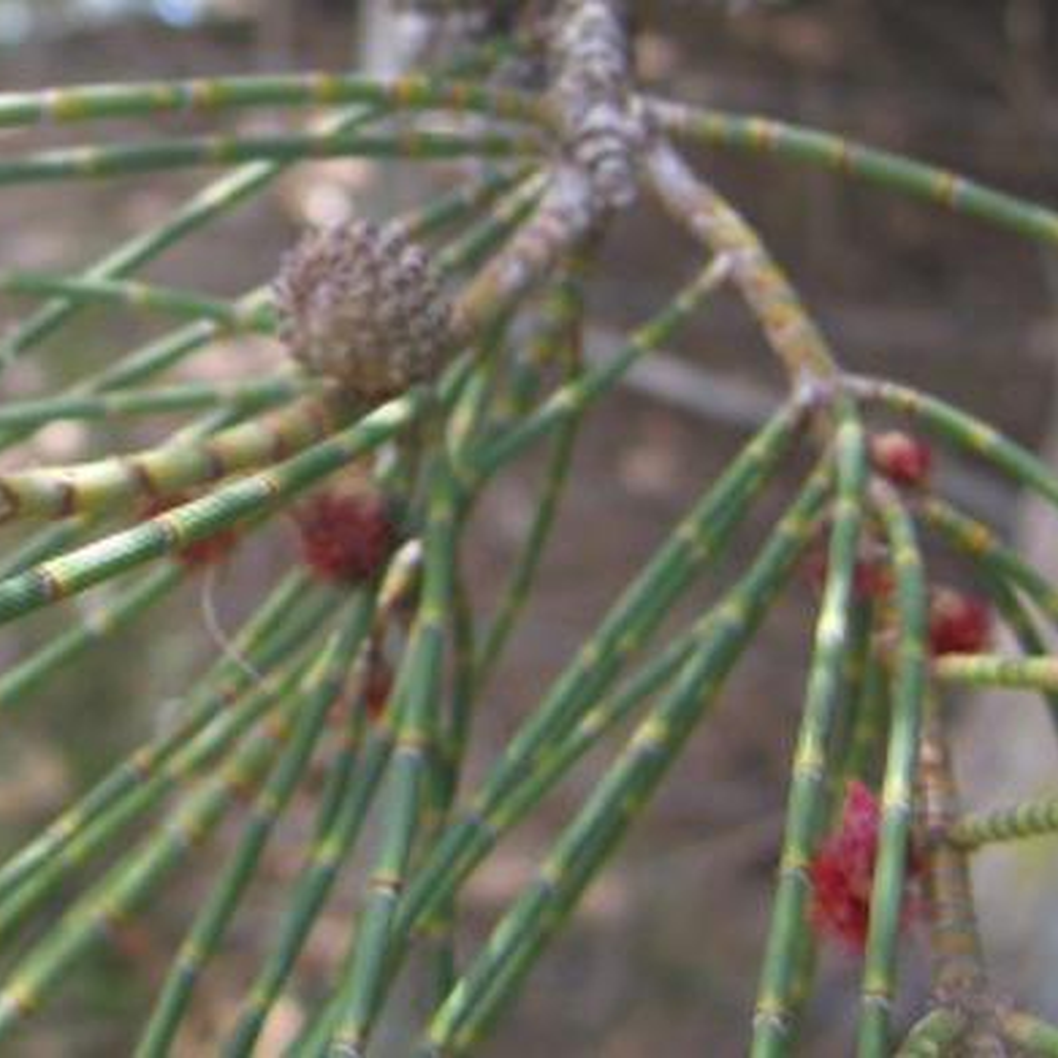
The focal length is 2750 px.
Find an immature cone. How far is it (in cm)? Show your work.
Position in the image: (362, 307)
Opposite edges: (291, 250), (438, 370)
Span in the image = √((438 - 291)² + (370 - 250)²) = 190 px
Real span ≈ 1.2 cm
Depth = focal length · real span / span in the image = 2750 · 1.2 / 190 = 17.4 cm
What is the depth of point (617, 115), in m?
0.200
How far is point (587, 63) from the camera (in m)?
0.202
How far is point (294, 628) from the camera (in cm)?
19.5
